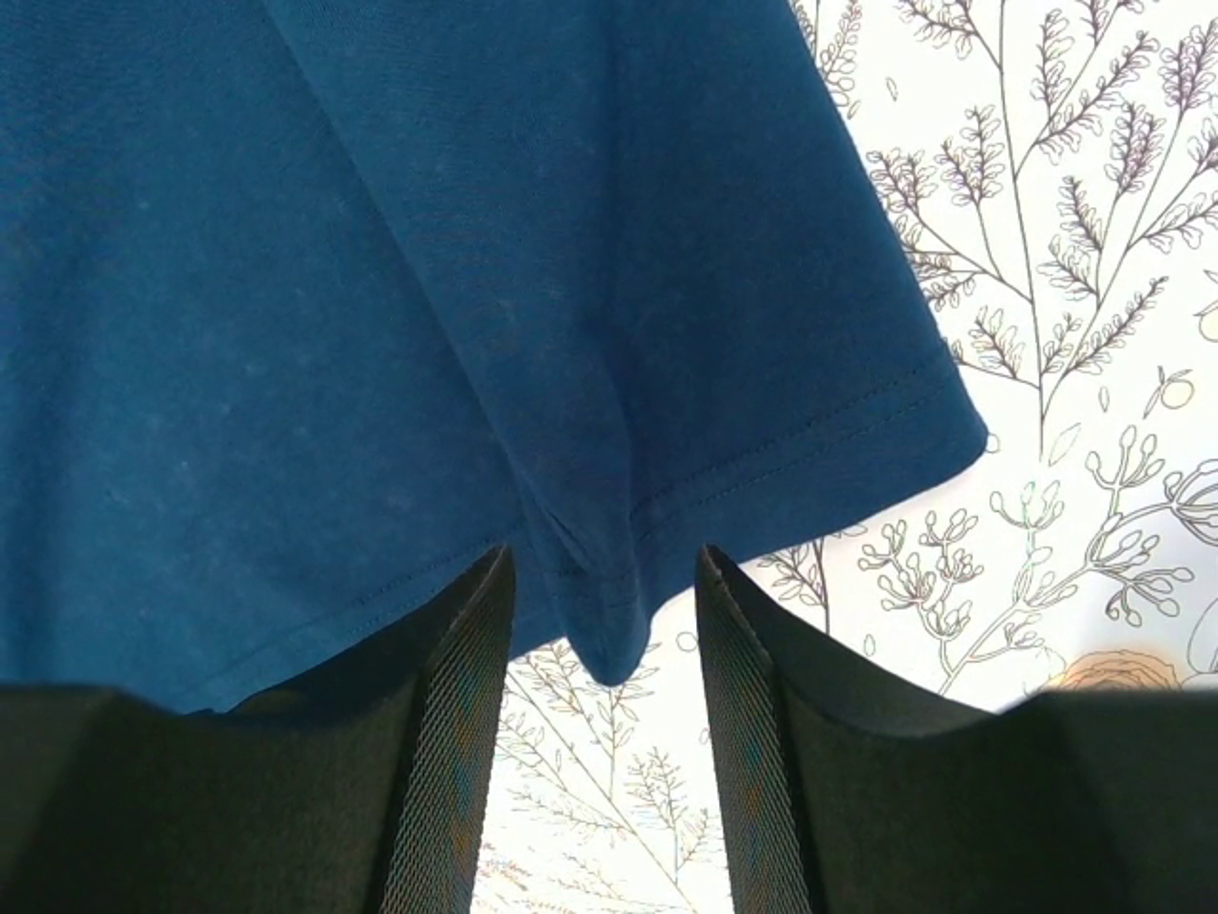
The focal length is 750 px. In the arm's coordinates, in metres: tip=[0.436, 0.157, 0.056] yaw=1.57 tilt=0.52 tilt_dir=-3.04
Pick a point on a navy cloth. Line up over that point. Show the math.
Navy cloth: pixel (387, 286)
Going straight down, the gripper lands at: (608, 521)
Gap right in the image ≈ -0.052 m
Gap up in the image ≈ 0.048 m
Image right, in the arm's axes = (cos(yaw), sin(yaw)) = (cos(1.57), sin(1.57)) = (0.001, 1.000)
Image up, in the arm's axes = (-sin(yaw), cos(yaw)) = (-1.000, 0.001)
Move = gap right * image right + gap up * image up = -0.052 * (0.001, 1.000) + 0.048 * (-1.000, 0.001) = (-0.048, -0.052) m
Goal = tip + move = (0.436, 0.157) + (-0.048, -0.052) = (0.388, 0.105) m
Distance to move = sqrt((-0.048)^2 + (-0.052)^2) = 0.071 m
Already lined up (within 0.02 m)? 0.071 >= 0.02, so no
